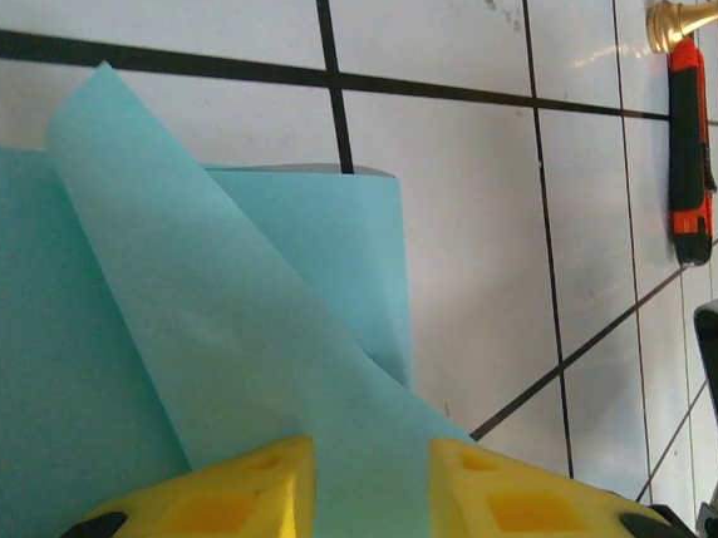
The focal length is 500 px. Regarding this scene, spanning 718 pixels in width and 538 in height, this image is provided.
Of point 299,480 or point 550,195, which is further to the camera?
point 550,195

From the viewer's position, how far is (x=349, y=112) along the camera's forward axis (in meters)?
0.113

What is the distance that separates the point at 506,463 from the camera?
7.8 cm

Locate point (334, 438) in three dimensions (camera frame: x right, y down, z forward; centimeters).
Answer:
(-0.5, 3.4, 10.0)

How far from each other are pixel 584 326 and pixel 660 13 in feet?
0.660

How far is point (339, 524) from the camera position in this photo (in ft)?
0.330

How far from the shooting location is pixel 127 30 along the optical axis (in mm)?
79

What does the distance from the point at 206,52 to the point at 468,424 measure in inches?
4.62

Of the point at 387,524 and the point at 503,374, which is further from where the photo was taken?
the point at 503,374

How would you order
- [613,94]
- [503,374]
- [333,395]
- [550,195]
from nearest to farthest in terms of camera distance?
[333,395], [503,374], [550,195], [613,94]

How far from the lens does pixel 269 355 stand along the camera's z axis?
0.296 feet

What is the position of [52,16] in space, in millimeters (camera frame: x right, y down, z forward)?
(-44, -36, 71)

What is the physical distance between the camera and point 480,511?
6.4cm

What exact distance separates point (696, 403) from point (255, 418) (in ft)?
1.272

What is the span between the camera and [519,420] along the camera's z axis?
167 mm

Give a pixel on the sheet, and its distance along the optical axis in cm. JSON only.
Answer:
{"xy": [214, 317], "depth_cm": 8.4}

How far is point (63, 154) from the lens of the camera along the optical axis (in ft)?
0.234

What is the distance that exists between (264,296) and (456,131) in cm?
8.3
